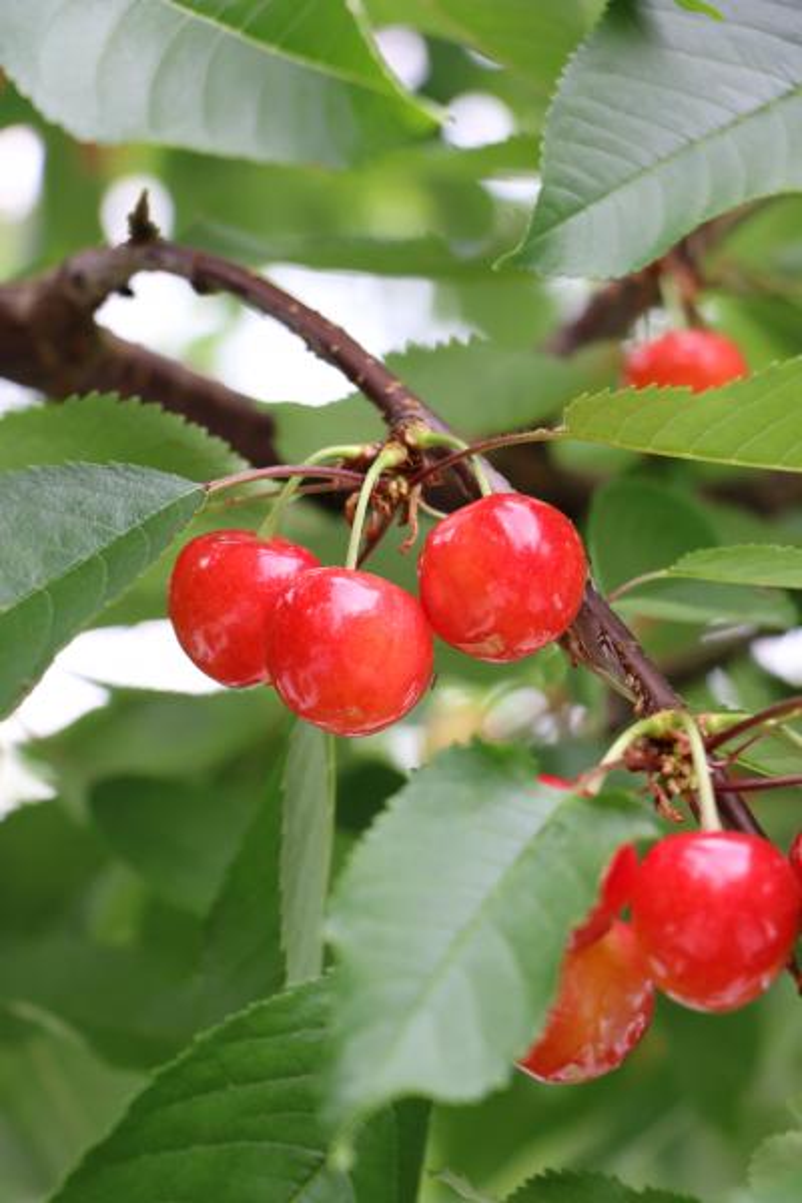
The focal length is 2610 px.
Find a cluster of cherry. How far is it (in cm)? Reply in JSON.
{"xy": [373, 618], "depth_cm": 36.4}
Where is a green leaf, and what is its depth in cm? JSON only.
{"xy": [460, 923], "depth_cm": 31.1}
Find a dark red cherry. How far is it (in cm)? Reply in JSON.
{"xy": [349, 650], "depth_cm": 36.1}
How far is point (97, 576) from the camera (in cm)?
36.0
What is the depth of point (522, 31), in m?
0.521
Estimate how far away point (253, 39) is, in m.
0.440
